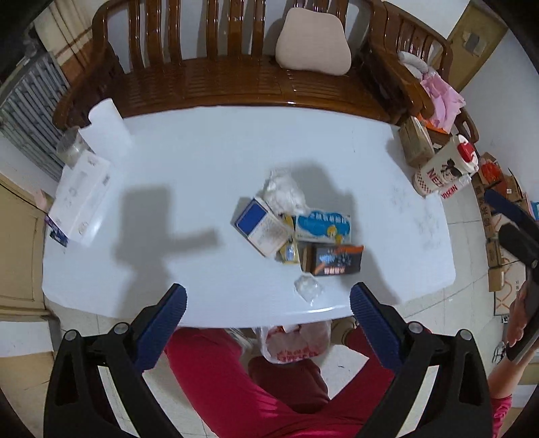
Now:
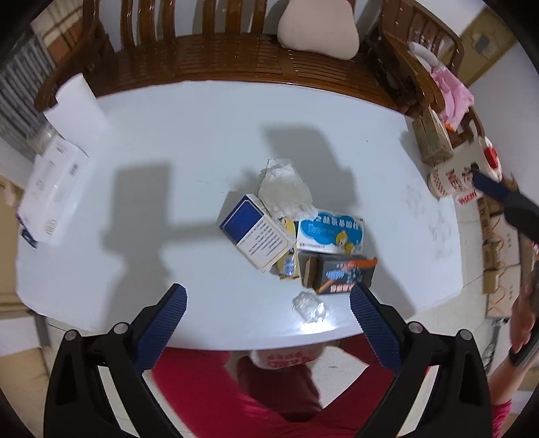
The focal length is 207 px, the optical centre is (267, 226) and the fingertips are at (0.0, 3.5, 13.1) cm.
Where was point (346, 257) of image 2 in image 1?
[336, 245]
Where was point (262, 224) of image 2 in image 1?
[267, 220]
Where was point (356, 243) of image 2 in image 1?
[345, 235]
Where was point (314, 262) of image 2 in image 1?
[310, 250]
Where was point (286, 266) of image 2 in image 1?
[287, 253]
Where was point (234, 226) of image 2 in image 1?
[246, 223]
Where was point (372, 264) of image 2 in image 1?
[359, 251]
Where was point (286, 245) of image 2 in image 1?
[286, 236]
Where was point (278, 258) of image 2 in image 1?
[281, 246]
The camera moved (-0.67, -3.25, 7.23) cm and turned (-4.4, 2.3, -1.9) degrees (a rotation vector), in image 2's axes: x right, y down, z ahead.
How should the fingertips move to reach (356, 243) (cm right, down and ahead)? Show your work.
In image 1: (345, 235)
Lens distortion: small
With the camera's turn undone = (345, 235) rotated by (4.4, -2.3, 1.9) degrees = (336, 221)
Parallax in y = 221 - 243 = -22 px
Pixels from centre = 221 - 226 = -5 px
Depth = (focal length · move down - pixels from centre · move ahead) / parallax = (207 · (-3.25) - (-5) · 7.23) / (-22) = (-672.75 - (-36.15)) / (-22) = -636.6 / (-22) = 28.9 cm
Right of the camera ≈ 13.3 cm
Down from the camera ≈ 2.6 cm
Offset = (right, down, depth) - fingertips = (13.3, 2.6, 28.9) - (0.0, 3.5, 13.1) = (13.3, -0.9, 15.8) cm
Between the fingers? no
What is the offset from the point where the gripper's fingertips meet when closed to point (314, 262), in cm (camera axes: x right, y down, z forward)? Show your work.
In image 1: (310, 250)
Lens distortion: small
With the camera's turn undone = (310, 250) rotated by (4.4, -2.3, 1.9) degrees = (301, 235)
Parallax in y = 235 - 262 = -27 px
Pixels from centre = 235 - 226 = 9 px
Depth = (focal length · move down - pixels from centre · move ahead) / parallax = (207 · (-3.25) - 9 · 7.23) / (-27) = (-672.75 - 65.07) / (-27) = -737.82 / (-27) = 27.3 cm
Right of the camera ≈ 6.4 cm
Down from the camera ≈ 4.9 cm
Offset = (right, down, depth) - fingertips = (6.4, 4.9, 27.3) - (0.0, 3.5, 13.1) = (6.4, 1.4, 14.2) cm
Between the fingers? no
